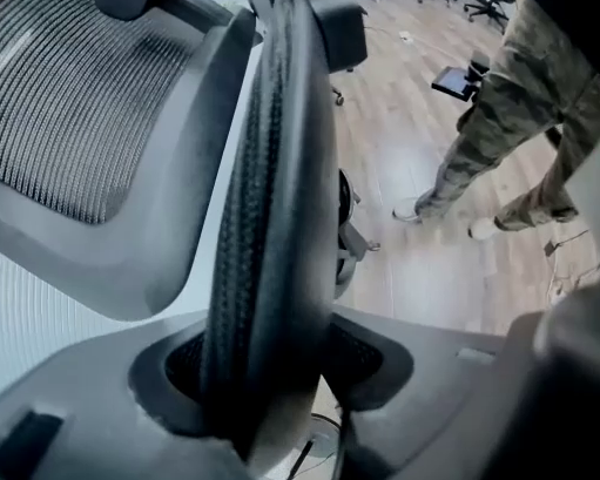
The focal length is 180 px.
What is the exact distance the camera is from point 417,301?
878 mm

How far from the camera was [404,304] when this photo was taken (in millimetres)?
900

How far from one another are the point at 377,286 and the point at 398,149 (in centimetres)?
85.0

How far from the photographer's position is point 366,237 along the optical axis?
102.7cm

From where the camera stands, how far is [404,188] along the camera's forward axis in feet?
3.18

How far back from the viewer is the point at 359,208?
106.2cm

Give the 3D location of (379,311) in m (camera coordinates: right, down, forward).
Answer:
(0.445, 0.399, 0.941)

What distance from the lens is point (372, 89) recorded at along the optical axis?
1.08 meters

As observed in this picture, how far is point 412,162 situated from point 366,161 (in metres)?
0.29

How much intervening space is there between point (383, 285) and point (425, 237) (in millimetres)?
351

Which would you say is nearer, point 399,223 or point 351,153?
point 399,223

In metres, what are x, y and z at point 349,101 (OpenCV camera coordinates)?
(0.427, -1.077, 1.155)

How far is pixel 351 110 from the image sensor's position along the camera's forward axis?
1142 millimetres

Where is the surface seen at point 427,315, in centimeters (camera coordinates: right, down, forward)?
(68.9, 40.9, 84.4)

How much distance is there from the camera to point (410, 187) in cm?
95.6

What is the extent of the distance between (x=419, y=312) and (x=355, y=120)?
130.5 cm

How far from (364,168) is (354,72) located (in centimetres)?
100.4

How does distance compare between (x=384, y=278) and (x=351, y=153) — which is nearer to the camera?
(x=384, y=278)

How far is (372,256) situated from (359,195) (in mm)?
377

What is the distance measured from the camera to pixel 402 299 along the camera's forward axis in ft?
2.98
